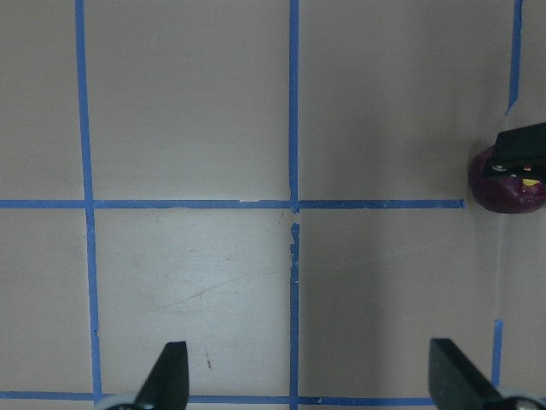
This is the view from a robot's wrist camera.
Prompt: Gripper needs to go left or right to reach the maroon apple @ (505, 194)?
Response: Confirmed: right.

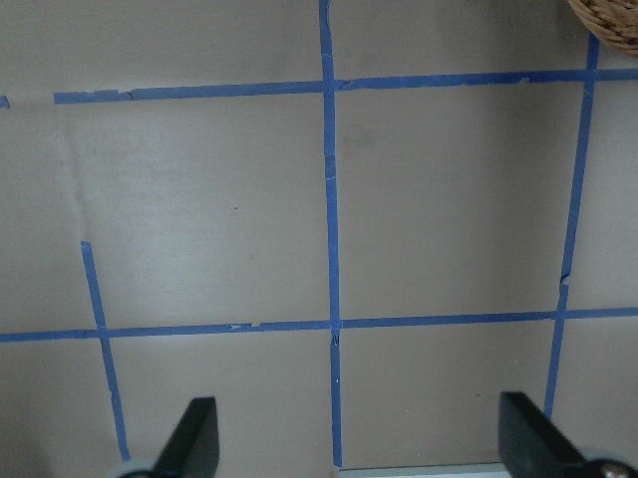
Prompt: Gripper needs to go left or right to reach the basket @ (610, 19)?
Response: Confirmed: right.

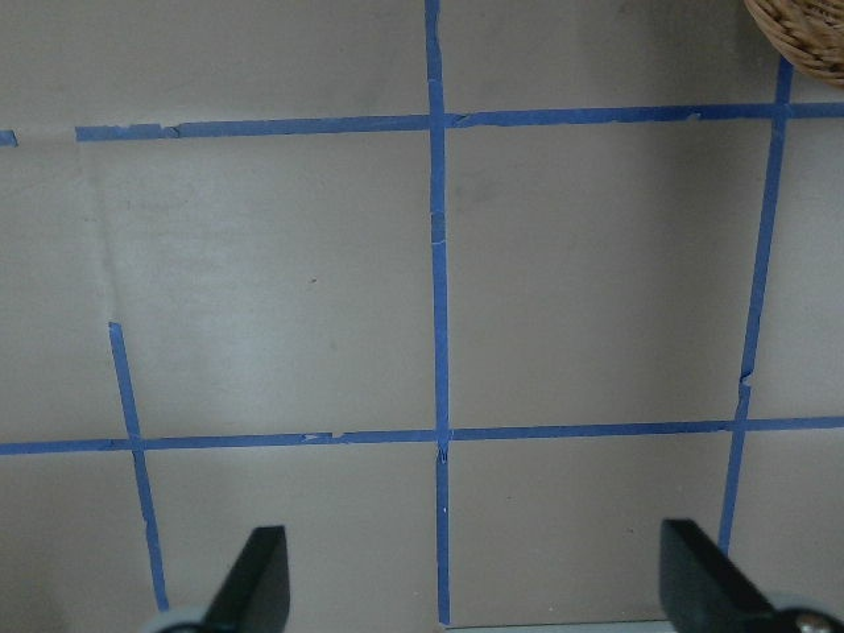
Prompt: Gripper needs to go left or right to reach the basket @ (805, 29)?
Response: Confirmed: right.

